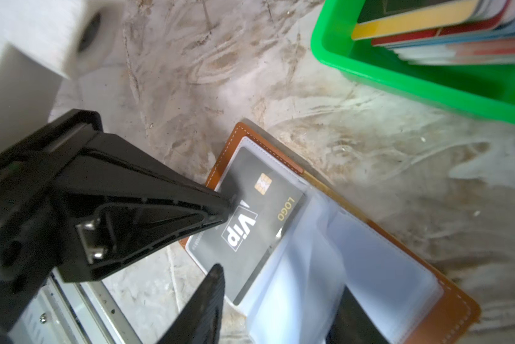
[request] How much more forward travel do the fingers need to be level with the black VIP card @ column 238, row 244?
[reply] Around 4 cm forward.
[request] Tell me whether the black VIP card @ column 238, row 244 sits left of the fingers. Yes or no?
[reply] Yes
